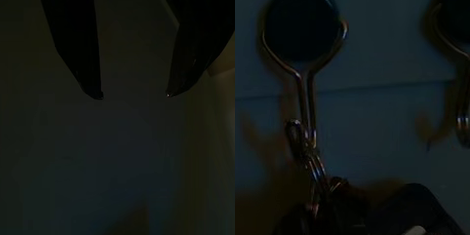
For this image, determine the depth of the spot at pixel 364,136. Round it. 0.12 m
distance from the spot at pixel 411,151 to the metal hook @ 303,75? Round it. 0.04 m
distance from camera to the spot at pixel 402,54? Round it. 0.11 m
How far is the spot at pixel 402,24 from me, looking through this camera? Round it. 0.11 m
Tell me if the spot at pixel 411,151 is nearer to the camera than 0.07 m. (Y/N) N
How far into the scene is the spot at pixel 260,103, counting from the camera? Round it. 0.11 m
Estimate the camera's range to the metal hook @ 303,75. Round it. 0.11 m
